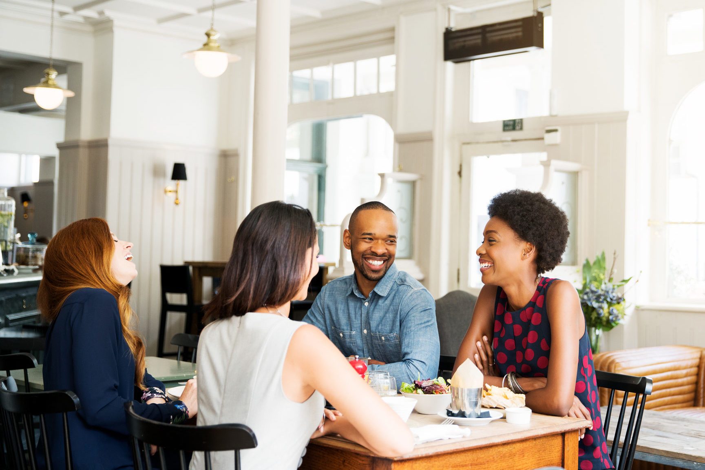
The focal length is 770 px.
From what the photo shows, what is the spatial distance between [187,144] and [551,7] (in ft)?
14.4

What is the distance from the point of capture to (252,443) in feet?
5.11

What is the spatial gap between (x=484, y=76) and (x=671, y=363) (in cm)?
307

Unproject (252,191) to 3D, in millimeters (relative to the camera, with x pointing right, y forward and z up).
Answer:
(-595, 4586, 261)

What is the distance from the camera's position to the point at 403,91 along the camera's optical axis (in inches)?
284

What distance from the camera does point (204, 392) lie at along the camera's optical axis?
182cm

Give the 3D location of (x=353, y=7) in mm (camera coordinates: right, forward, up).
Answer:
(8, 7535, 2221)

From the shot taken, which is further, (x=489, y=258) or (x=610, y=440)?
(x=610, y=440)

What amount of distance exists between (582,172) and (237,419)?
191 inches

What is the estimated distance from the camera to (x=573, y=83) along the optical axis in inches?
242

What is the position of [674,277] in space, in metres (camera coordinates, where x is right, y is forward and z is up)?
(2.51, 5.99, -0.33)

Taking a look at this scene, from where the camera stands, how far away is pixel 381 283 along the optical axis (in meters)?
2.84

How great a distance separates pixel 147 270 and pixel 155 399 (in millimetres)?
6439

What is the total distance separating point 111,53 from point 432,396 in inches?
281

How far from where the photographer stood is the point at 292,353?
166 cm

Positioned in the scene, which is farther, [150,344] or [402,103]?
[150,344]

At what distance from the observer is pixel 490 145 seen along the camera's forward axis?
673 cm

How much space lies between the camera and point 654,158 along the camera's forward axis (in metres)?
6.09

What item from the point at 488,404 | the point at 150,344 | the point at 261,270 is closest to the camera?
the point at 261,270

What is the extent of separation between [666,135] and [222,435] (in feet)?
17.5

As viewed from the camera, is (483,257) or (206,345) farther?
(483,257)

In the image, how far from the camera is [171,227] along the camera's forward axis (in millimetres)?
8703

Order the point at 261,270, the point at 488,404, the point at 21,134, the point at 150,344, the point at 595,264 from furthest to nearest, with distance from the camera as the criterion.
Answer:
the point at 21,134
the point at 150,344
the point at 595,264
the point at 488,404
the point at 261,270
